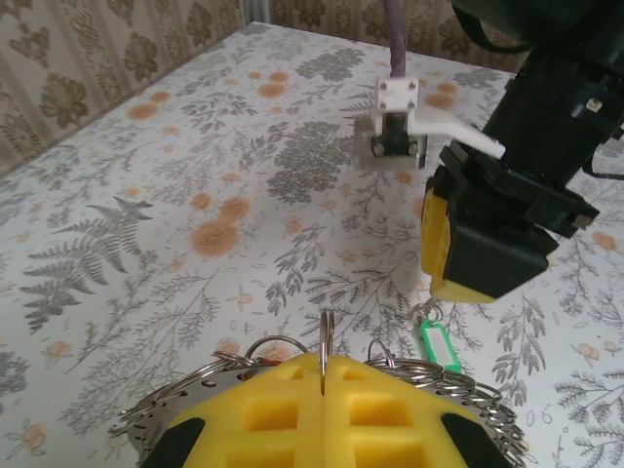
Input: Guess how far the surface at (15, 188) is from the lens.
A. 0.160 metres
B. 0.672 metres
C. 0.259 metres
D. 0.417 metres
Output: D.
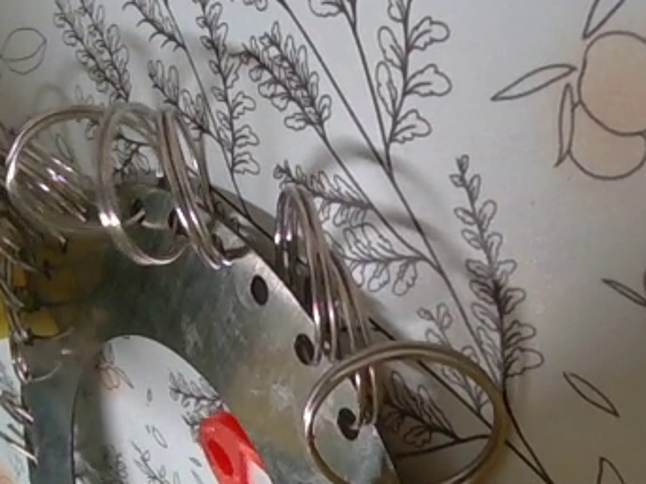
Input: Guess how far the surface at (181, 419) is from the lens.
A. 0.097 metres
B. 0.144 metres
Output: B.
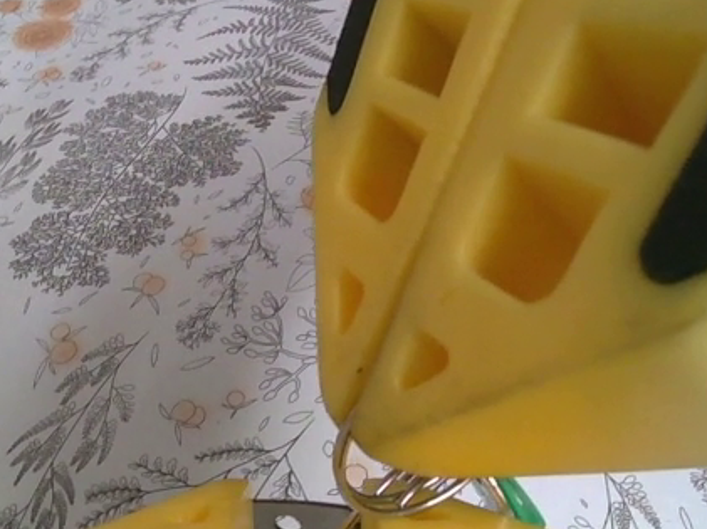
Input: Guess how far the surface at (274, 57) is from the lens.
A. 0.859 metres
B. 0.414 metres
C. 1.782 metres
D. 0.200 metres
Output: B.
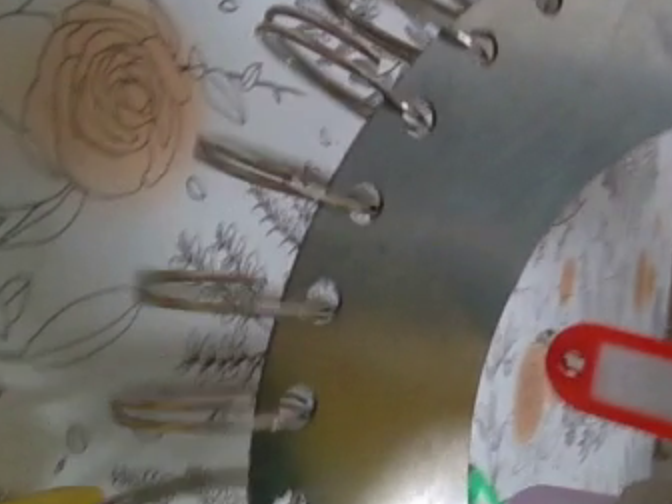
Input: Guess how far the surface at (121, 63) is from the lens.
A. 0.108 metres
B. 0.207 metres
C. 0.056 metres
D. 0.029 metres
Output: A.
